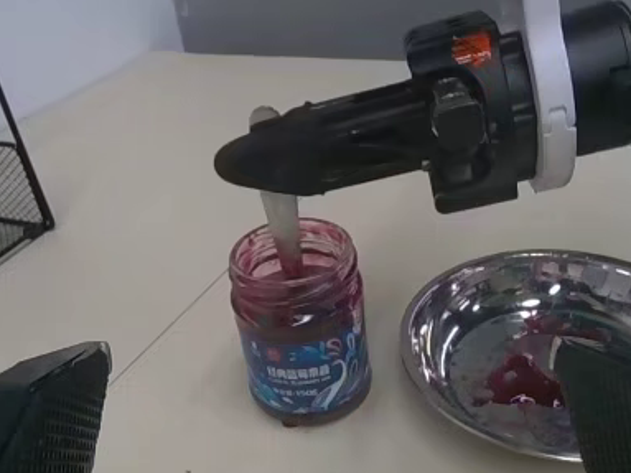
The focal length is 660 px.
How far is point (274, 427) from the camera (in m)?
0.294
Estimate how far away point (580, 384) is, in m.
0.097
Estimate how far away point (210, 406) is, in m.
0.312
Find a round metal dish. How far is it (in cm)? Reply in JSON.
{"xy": [504, 305], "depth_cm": 31.9}
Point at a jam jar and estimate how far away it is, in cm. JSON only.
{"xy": [300, 322], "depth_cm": 25.2}
